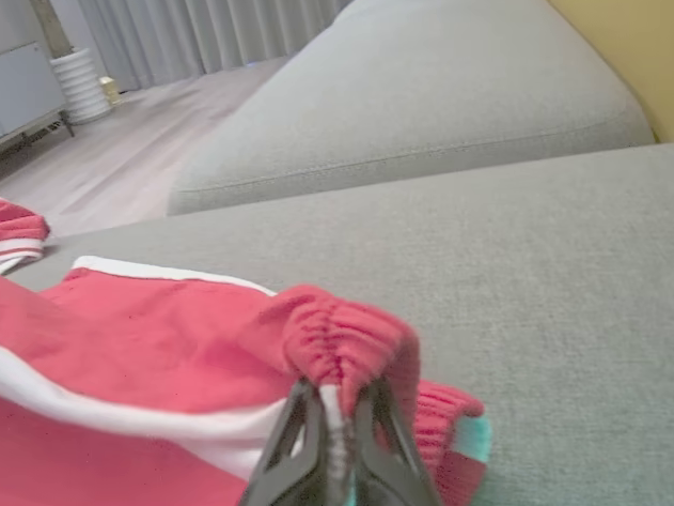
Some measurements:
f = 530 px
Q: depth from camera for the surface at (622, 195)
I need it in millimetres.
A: around 287 mm
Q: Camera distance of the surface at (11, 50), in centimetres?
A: around 274.1 cm
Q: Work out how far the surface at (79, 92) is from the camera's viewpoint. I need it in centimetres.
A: around 325.3 cm
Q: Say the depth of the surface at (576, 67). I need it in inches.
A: around 25.6 in
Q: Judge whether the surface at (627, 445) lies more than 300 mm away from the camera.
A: no
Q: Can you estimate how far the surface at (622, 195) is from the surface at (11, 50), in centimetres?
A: around 315.9 cm
